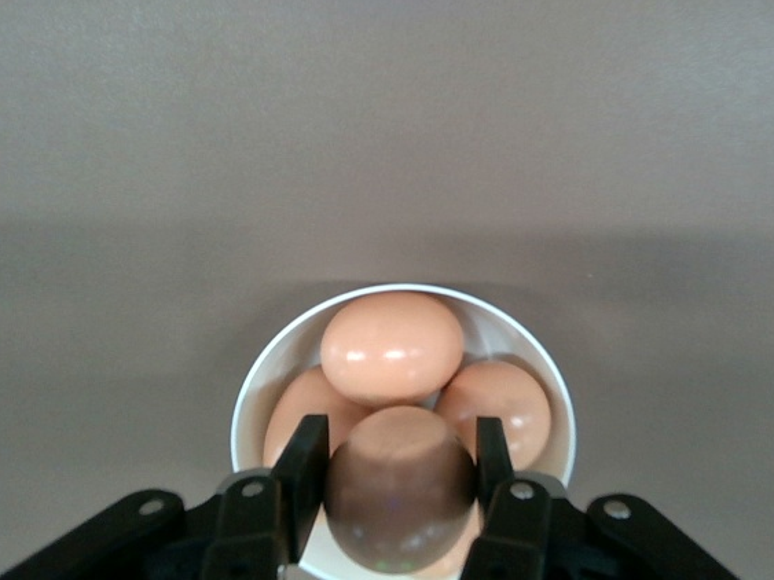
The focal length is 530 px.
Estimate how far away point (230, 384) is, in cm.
22.2
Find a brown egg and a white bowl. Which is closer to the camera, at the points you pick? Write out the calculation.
Brown egg: at (400, 480), depth ≈ 13.7 cm
White bowl: at (492, 333), depth ≈ 20.2 cm
Depths: 13.7 < 20.2
Answer: brown egg
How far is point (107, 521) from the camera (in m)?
0.104
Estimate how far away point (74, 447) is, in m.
0.223
